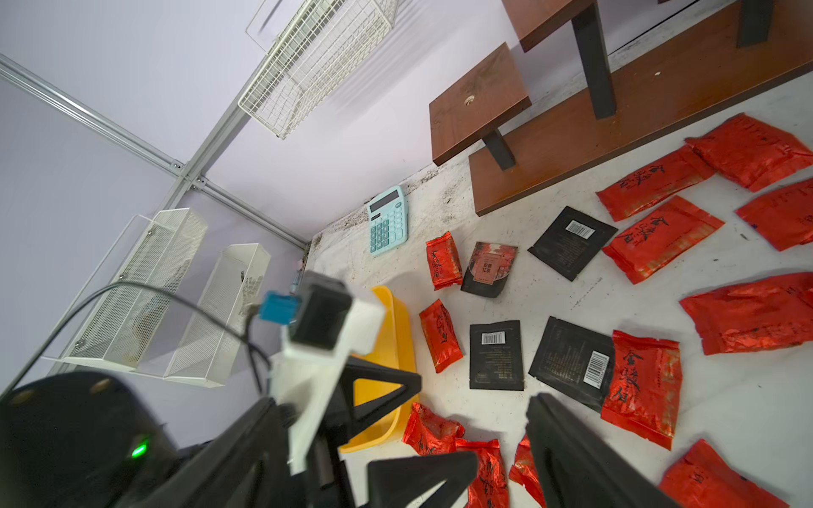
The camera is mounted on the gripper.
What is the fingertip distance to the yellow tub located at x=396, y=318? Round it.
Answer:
About 40 centimetres.
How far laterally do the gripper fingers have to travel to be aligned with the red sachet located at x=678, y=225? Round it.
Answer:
Right: 32 centimetres.
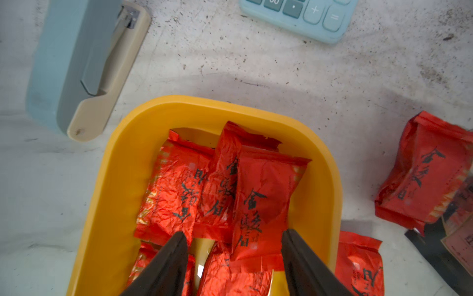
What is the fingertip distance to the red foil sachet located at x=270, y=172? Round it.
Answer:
About 5 centimetres.
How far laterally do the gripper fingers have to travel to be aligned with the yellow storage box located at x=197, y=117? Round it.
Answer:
Left: 3 centimetres.
